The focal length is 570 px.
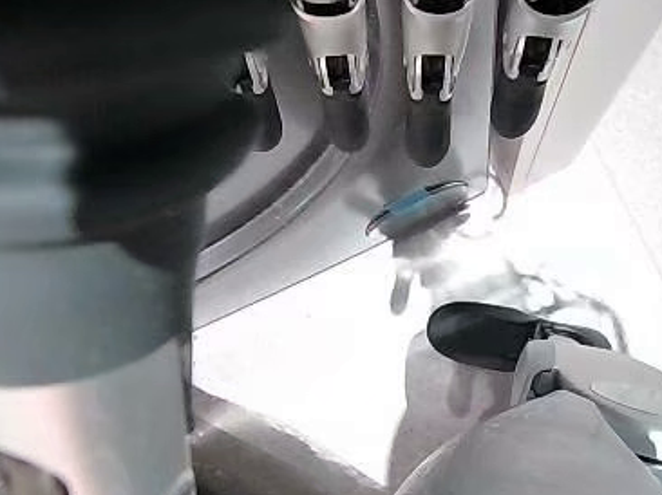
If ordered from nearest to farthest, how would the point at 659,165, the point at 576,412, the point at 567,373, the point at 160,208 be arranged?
1. the point at 160,208
2. the point at 576,412
3. the point at 567,373
4. the point at 659,165

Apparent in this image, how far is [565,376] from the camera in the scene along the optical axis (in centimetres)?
37.3

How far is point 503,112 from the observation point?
181 mm

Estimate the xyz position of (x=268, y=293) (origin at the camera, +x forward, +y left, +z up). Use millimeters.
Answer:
(661, 72, -54)

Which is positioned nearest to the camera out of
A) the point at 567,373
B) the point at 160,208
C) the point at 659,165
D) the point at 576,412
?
the point at 160,208

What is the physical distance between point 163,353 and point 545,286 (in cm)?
59.4

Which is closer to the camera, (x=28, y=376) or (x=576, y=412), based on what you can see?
(x=28, y=376)

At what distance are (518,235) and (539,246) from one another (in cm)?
2.6

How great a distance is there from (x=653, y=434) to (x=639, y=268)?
36.3 centimetres

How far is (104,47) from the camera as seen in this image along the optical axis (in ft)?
0.180

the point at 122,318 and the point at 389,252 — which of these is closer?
the point at 122,318

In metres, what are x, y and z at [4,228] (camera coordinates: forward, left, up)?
(0.061, 0.034, 0.002)

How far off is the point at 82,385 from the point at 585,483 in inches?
6.45

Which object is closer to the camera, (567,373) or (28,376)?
(28,376)

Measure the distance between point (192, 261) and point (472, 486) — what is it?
125 millimetres

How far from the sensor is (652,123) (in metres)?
0.617

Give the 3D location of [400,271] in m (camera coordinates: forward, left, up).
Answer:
(0.652, -0.081, -0.029)

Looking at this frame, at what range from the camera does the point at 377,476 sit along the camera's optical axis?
0.612 metres

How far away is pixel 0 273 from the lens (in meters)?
0.065

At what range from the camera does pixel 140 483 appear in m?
0.089

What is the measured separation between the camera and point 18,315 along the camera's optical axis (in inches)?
2.69

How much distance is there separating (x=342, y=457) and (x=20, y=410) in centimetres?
59.0

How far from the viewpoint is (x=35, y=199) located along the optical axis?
2.37 inches
